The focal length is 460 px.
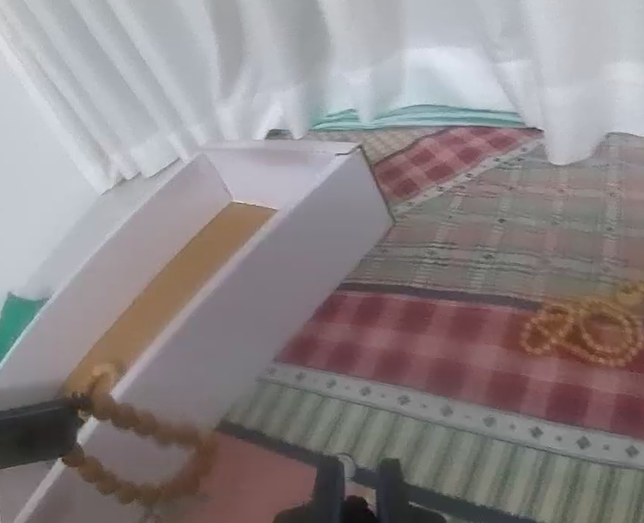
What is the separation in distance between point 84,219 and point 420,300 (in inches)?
40.87

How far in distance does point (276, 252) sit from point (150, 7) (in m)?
0.59

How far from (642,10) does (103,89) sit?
3.192ft

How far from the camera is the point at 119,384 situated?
12.71 inches

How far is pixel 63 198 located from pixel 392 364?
1.10 meters

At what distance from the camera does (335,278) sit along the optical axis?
440mm

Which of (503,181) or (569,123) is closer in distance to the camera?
(569,123)

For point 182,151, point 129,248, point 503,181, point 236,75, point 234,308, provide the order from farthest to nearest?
point 182,151, point 236,75, point 129,248, point 503,181, point 234,308

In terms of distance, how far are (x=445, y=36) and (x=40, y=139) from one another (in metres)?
1.02

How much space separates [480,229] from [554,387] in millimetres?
183

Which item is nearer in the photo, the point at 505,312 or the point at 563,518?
the point at 563,518

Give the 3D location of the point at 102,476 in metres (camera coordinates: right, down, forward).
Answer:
(-0.180, 0.162, 0.310)

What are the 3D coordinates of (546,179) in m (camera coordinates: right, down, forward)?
(0.226, -0.092, 0.429)

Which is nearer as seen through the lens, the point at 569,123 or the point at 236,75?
the point at 569,123

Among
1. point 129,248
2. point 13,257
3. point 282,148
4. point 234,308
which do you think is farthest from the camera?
point 13,257

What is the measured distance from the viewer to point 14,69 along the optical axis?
92.2cm

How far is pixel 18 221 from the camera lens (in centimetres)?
101.2

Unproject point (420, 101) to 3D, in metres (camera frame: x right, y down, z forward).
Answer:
(0.138, -0.239, 0.640)

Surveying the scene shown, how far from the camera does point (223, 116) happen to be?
0.77 metres

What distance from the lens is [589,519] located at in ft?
0.65

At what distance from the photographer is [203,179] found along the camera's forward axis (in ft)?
2.12

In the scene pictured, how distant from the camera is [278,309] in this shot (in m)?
0.40

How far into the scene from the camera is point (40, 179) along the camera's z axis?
1.05 m
